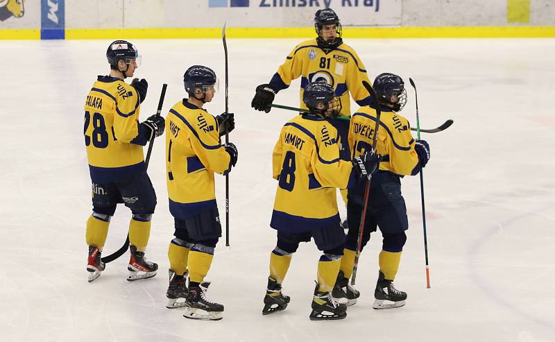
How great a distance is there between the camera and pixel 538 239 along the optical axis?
10859mm

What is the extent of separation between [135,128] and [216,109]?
30.9ft

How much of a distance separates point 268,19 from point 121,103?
21136mm

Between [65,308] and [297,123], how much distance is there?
162 cm

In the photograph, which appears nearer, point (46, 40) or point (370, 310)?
point (370, 310)

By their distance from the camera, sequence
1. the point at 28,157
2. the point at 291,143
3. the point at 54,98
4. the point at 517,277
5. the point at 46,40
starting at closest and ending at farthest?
the point at 291,143 < the point at 517,277 < the point at 28,157 < the point at 54,98 < the point at 46,40

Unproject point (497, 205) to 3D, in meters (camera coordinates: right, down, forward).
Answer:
(1.58, 0.25, 12.30)

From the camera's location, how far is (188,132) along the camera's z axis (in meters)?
8.16

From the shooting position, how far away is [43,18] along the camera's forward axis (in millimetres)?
29187

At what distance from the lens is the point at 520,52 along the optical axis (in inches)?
1048

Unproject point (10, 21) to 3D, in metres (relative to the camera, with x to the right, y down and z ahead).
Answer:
(-4.54, -2.54, 29.03)

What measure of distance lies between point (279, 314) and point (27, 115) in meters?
9.83

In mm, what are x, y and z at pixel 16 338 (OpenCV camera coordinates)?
(-1201, 774, 7891)

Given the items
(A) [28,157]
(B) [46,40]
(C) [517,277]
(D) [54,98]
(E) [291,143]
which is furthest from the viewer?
(B) [46,40]

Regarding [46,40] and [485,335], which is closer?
[485,335]

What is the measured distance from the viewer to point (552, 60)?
25.3 m

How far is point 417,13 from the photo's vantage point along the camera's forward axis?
2994 cm

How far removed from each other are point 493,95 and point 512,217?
850 cm

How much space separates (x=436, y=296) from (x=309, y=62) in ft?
8.27

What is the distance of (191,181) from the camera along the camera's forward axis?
834 cm

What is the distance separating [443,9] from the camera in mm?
29906

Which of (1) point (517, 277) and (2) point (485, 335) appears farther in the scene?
(1) point (517, 277)

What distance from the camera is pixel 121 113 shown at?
29.0 feet
